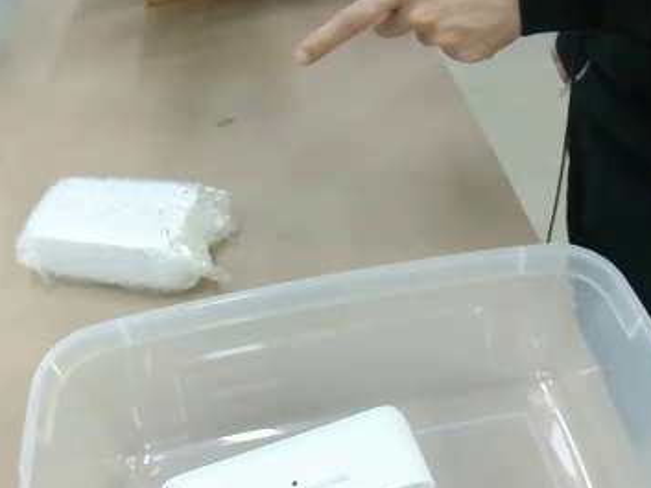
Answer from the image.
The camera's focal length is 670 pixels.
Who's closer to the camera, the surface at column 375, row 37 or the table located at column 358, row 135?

the table located at column 358, row 135

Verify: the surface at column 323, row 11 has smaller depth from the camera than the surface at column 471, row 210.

no

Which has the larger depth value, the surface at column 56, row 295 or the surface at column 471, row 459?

the surface at column 56, row 295

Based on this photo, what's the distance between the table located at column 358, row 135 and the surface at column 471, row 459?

34.3cm

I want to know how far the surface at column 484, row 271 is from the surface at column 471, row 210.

18.5cm

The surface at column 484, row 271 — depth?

36.5cm

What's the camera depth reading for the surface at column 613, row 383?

35.4cm

